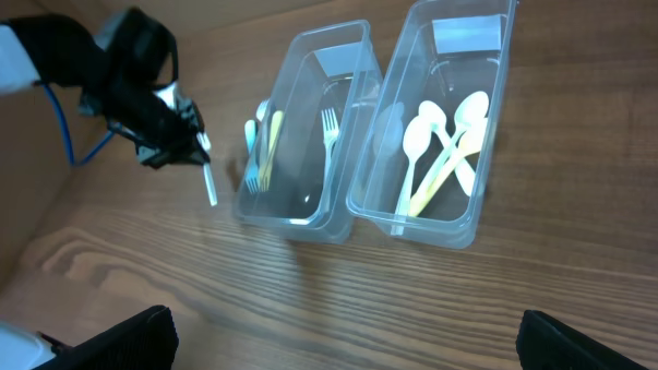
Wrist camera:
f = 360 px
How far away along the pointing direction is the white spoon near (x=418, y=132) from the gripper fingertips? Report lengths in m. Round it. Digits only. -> 0.40
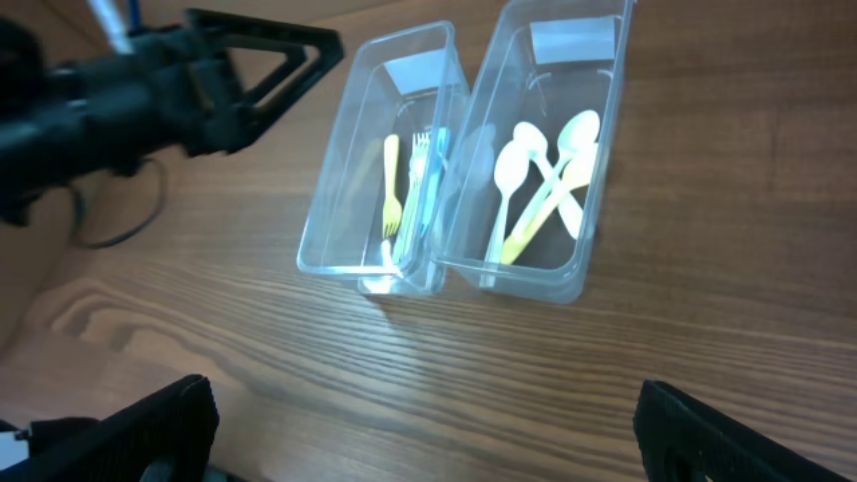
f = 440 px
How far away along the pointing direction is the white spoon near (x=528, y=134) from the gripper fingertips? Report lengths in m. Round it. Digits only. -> 0.42
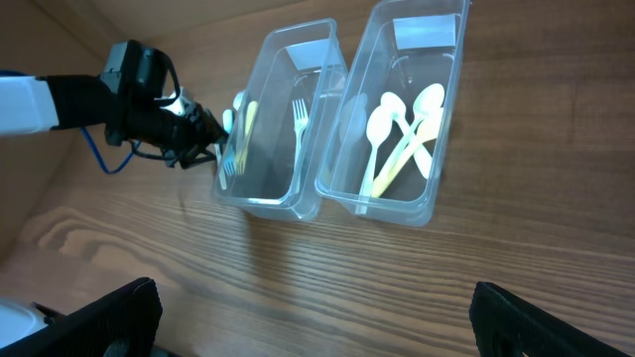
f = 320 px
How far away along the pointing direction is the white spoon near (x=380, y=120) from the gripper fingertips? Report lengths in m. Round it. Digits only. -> 0.40
